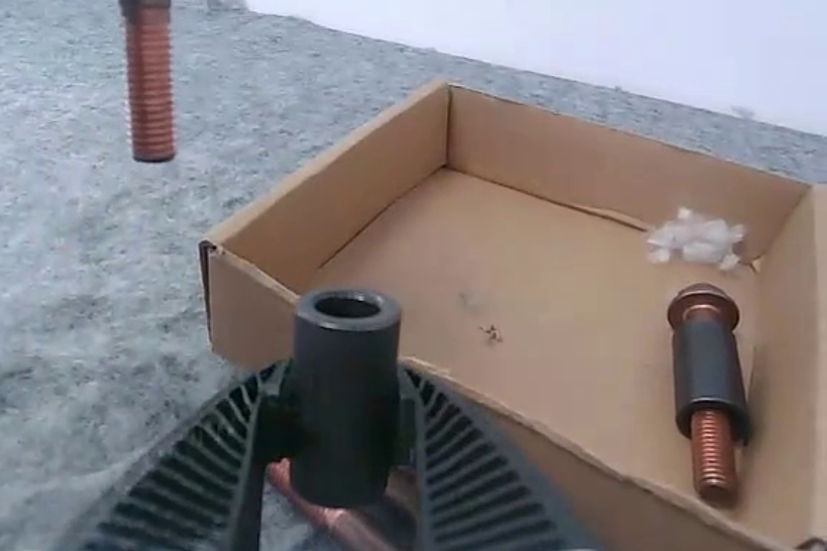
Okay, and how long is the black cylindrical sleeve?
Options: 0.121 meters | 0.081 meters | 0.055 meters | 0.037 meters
0.037 meters
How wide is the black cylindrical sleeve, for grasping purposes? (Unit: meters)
0.017 meters
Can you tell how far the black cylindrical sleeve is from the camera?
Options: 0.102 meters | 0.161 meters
0.102 meters
